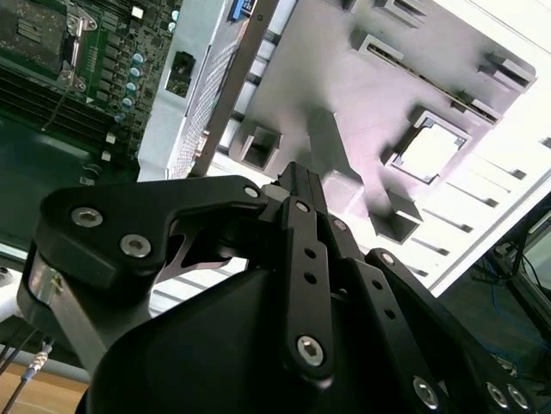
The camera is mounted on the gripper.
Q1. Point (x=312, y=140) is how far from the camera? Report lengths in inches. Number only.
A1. 12

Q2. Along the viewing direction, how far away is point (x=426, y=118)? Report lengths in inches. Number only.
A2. 12

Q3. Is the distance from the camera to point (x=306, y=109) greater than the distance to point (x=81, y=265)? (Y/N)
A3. Y

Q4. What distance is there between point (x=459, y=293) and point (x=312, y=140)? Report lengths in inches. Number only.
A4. 63

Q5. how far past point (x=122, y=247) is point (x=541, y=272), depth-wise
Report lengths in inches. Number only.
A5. 49

